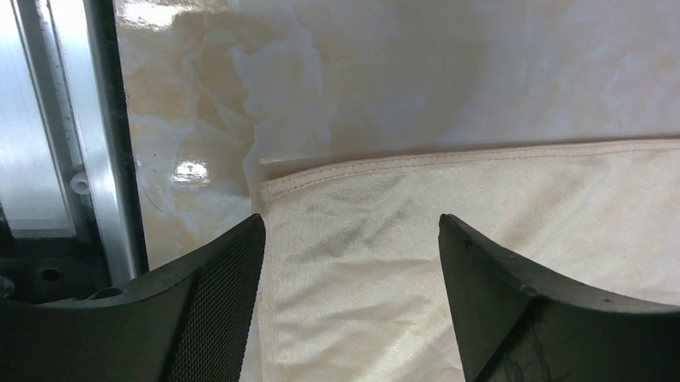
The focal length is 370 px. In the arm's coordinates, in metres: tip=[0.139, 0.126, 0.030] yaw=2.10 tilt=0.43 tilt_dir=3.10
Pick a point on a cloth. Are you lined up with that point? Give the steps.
Cloth: at (597, 206)
Spot straight below the gripper: (341, 197)
Offset right in the image ≈ 0.145 m
Offset up in the image ≈ -0.024 m
Image right, in the arm's axes = (cos(yaw), sin(yaw)) = (cos(2.10), sin(2.10)) = (-0.505, 0.863)
Image up, in the arm's axes = (-sin(yaw), cos(yaw)) = (-0.863, -0.505)
Move = offset right × image right + offset up × image up = 0.145 × (-0.505, 0.863) + (-0.024) × (-0.863, -0.505) = (-0.053, 0.137) m
Goal = tip + move = (0.139, 0.126) + (-0.053, 0.137) = (0.086, 0.263) m
Length of the move = √((-0.053)² + 0.137²) = 0.147 m
Lined up (within 0.02 m)? 0.147 ≥ 0.02, so no
